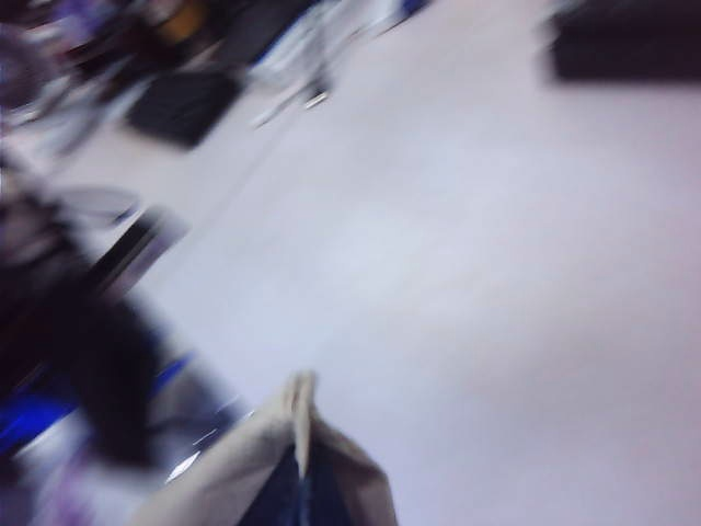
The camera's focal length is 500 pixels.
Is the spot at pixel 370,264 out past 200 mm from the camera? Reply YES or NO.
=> YES
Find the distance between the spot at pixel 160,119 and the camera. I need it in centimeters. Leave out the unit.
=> 82.6
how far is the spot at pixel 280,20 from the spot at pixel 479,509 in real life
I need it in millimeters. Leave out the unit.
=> 793
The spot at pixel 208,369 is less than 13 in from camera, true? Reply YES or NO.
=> NO
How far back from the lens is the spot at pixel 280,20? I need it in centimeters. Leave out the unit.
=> 81.8
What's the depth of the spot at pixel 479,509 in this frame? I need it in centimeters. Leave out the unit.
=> 24.3
